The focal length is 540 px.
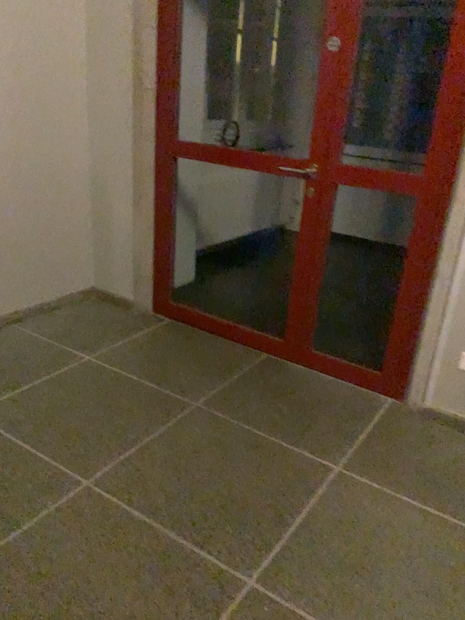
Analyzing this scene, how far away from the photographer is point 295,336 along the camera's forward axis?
2.89 metres

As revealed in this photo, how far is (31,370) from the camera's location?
9.00 ft

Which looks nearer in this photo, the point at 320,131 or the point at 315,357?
the point at 320,131

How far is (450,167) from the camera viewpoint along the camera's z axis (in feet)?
7.34

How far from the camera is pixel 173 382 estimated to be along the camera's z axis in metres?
2.75

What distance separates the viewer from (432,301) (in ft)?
7.97

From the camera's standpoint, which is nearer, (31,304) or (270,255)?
(31,304)

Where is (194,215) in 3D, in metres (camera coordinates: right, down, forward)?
(-0.30, -0.74, 4.21)

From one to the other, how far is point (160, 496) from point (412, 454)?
1.09 m

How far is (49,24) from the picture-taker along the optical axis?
294 cm

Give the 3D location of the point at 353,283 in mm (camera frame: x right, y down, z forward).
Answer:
(968, -210, 4311)

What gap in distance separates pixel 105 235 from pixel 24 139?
2.53 ft

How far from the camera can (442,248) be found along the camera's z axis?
233 cm

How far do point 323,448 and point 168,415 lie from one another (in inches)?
27.8

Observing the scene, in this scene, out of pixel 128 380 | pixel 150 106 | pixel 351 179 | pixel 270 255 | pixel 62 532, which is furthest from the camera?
pixel 270 255

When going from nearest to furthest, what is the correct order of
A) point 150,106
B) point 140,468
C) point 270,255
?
1. point 140,468
2. point 150,106
3. point 270,255

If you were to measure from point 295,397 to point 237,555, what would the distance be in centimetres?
103

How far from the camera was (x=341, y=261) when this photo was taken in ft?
15.8

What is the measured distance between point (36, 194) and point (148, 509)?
2.05 metres

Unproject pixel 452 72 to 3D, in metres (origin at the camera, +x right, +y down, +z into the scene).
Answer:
(0.89, -0.95, 2.16)

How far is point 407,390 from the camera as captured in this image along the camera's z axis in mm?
2660

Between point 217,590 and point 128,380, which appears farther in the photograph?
point 128,380

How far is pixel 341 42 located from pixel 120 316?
2004 mm
